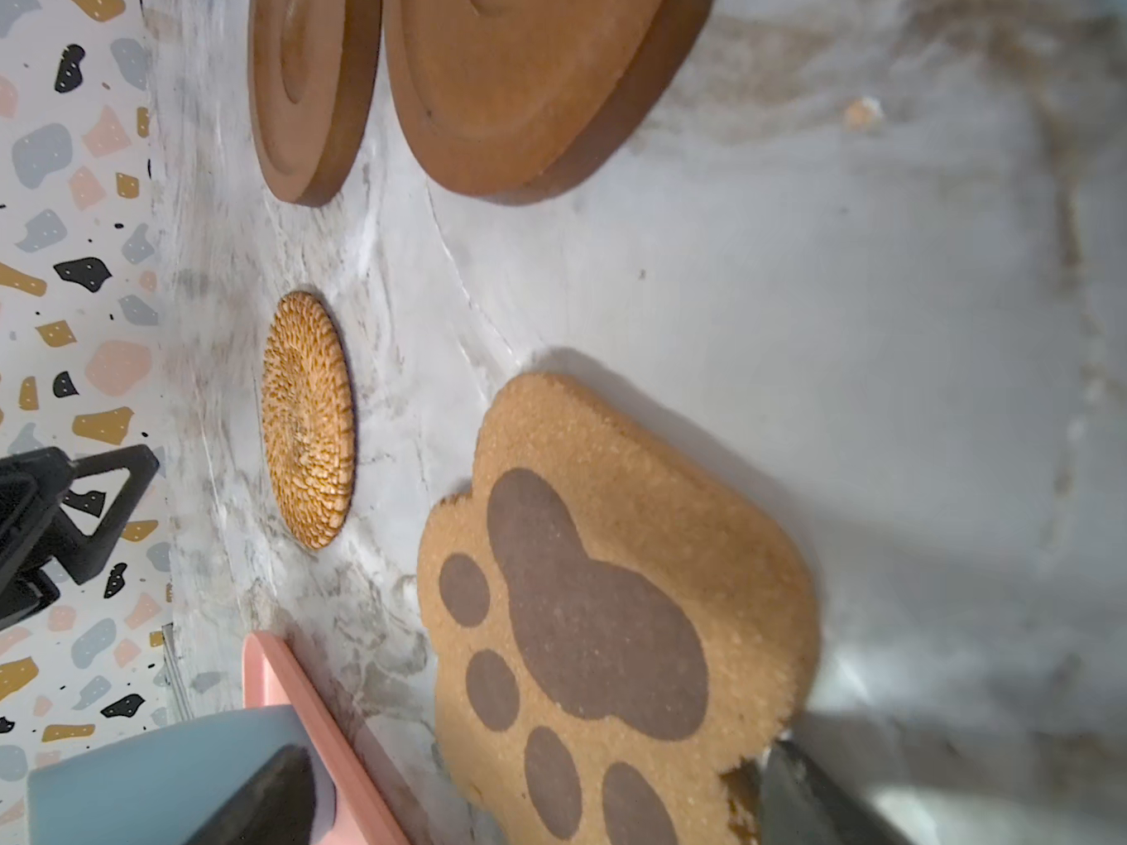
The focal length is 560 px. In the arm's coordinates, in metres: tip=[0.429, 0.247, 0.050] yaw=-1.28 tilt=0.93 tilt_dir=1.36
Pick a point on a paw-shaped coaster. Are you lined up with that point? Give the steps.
Paw-shaped coaster: pixel (618, 596)
Where the gripper would land, going straight down: (640, 720)
Error right in the image ≈ -0.005 m
Error up in the image ≈ 0.023 m
Image right, in the arm's axes = (cos(yaw), sin(yaw)) = (cos(-1.28), sin(-1.28)) = (0.287, -0.958)
Image up, in the arm's axes = (-sin(yaw), cos(yaw)) = (0.958, 0.287)
Move = error right * image right + error up * image up = -0.005 * (0.287, -0.958) + 0.023 * (0.958, 0.287) = (0.021, 0.011) m
New position = tip + move = (0.429, 0.247) + (0.021, 0.011) = (0.450, 0.258) m
Length of the move = sqrt(0.021^2 + 0.011^2) = 0.024 m
Lined up (within 0.02 m)? 0.024 >= 0.02, so no
